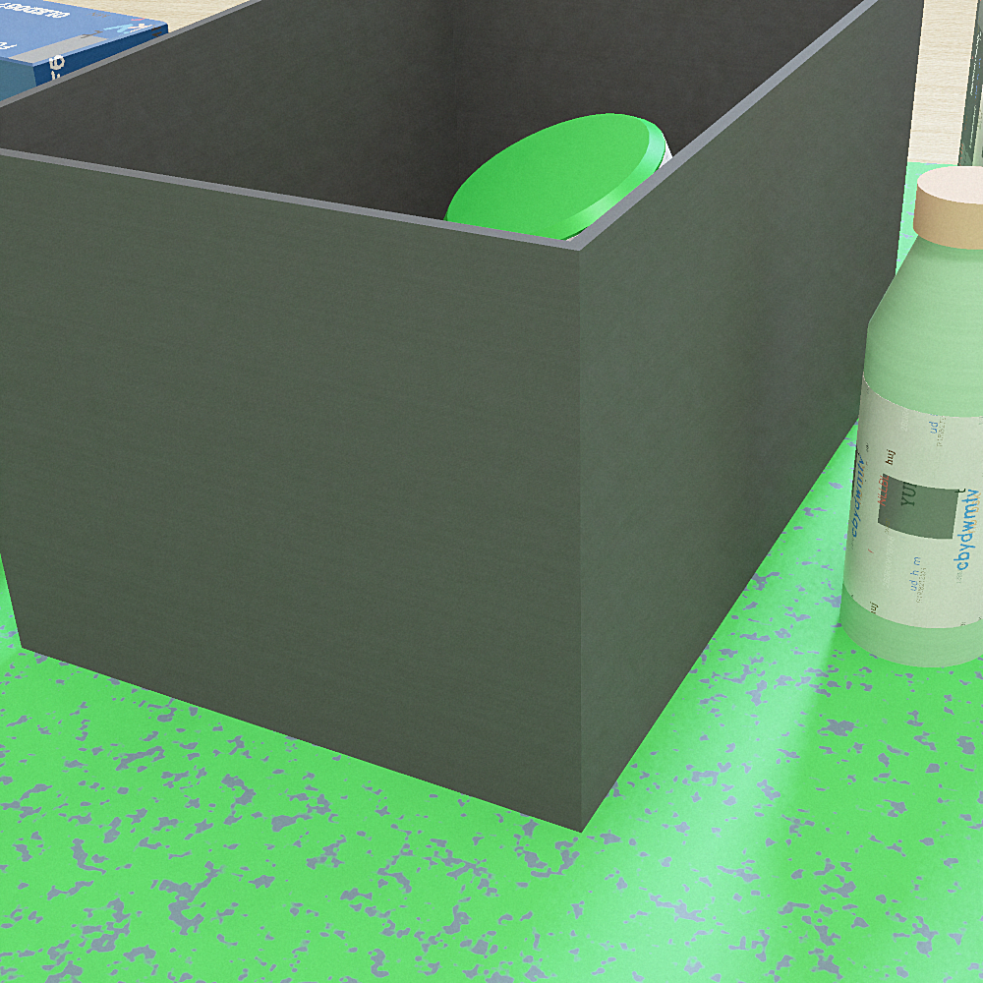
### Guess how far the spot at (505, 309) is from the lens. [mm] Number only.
365

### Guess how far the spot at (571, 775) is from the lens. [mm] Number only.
426

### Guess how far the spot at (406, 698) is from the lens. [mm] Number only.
442

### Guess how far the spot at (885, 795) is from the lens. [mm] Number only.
444

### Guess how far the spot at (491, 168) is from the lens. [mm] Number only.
583

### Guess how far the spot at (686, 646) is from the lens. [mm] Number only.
487

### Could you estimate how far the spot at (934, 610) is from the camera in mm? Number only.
482

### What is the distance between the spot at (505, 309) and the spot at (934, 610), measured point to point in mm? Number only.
193

